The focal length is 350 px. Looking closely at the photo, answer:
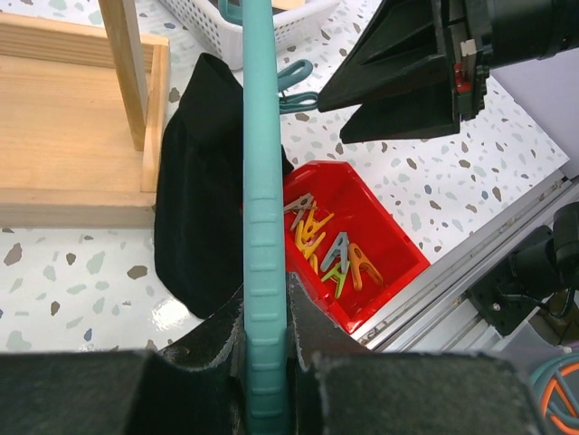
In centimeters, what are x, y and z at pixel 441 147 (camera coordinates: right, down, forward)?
(23.1, -11.5, 55.2)

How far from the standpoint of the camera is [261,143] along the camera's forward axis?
0.301 ft

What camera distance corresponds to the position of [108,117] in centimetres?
41.7

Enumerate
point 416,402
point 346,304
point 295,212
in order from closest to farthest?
1. point 416,402
2. point 346,304
3. point 295,212

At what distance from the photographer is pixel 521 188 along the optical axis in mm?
559

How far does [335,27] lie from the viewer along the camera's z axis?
613mm

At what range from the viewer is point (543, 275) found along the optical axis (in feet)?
1.40

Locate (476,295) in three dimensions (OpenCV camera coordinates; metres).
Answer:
(0.227, 0.094, 0.438)

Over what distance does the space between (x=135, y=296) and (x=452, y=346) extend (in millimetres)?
356

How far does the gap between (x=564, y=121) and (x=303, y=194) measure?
0.52 metres

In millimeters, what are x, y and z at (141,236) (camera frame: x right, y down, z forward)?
(-164, 18, 374)

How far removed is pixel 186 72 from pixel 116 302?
0.32 m

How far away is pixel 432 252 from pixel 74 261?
41.7 cm

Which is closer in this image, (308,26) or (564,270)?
(564,270)

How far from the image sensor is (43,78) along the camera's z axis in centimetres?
41.7

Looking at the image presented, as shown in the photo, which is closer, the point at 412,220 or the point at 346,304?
the point at 346,304

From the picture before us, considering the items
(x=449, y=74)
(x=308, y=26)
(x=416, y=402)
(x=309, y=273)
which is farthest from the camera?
(x=308, y=26)

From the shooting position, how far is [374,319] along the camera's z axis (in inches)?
15.95

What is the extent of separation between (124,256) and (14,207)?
0.10 meters

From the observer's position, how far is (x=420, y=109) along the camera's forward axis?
25.2 centimetres

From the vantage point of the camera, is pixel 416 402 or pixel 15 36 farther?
pixel 15 36

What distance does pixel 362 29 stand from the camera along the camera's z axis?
24.92 inches

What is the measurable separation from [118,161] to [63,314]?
17.0 centimetres
